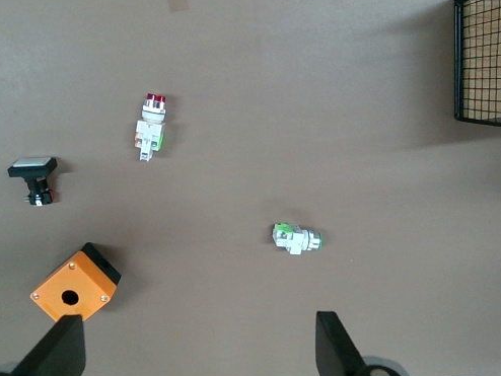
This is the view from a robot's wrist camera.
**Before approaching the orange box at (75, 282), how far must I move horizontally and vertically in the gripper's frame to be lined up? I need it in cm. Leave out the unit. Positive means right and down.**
-17.9, 10.1

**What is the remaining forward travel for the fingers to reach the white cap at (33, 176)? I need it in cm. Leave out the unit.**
32.8

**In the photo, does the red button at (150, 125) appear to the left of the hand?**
Yes

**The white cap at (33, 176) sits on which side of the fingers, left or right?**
left

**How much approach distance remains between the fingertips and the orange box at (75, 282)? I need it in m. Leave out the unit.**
0.315

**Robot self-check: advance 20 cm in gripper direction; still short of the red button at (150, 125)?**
Yes

